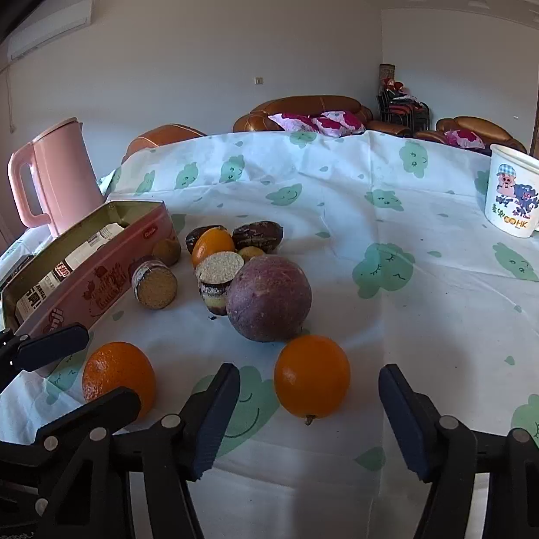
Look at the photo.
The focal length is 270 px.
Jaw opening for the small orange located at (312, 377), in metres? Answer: 0.036 metres
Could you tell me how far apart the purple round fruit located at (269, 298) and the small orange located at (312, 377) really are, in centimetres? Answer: 4.3 centimetres
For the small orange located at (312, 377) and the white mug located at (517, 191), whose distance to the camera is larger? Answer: the white mug
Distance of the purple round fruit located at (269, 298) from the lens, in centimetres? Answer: 12.7 centimetres
